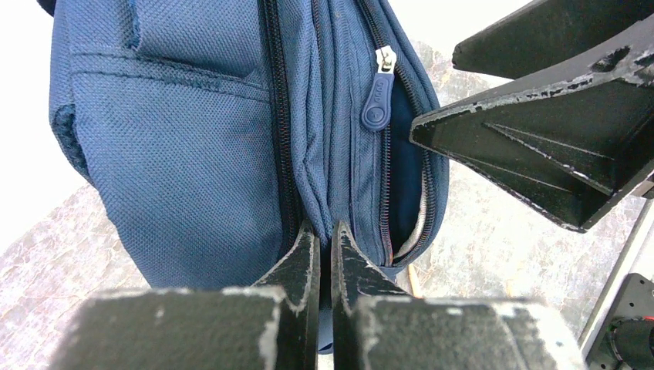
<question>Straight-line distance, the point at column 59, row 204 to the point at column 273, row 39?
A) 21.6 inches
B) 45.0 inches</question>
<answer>A</answer>
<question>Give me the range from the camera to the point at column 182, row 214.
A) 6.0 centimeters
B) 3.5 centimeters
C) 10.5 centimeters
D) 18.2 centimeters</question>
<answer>C</answer>
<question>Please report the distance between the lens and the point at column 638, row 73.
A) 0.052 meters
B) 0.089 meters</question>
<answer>B</answer>
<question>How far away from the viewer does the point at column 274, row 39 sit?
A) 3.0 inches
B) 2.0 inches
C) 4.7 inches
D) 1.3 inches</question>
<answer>C</answer>
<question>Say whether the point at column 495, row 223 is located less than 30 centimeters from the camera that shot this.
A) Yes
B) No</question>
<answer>B</answer>
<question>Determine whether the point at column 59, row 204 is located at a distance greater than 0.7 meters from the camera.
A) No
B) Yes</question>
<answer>A</answer>
